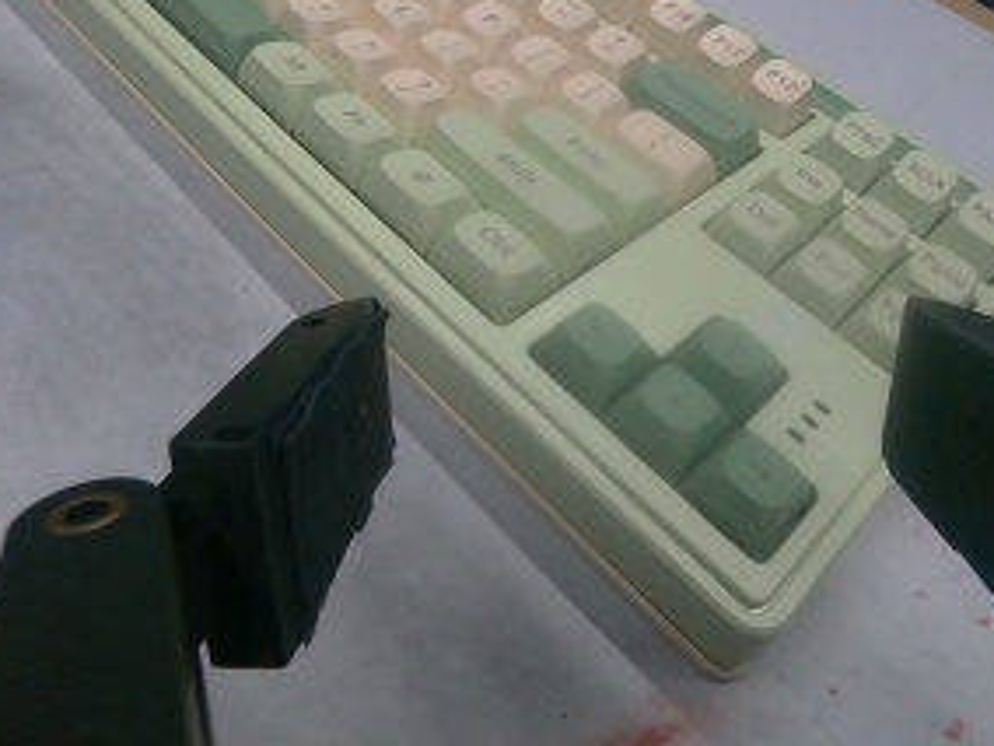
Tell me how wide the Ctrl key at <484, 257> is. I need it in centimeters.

About 2.2 centimeters

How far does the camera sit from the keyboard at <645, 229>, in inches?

About 6.8 inches

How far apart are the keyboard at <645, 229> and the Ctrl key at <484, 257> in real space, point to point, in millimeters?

About 42 millimeters

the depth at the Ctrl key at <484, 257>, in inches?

About 5.9 inches

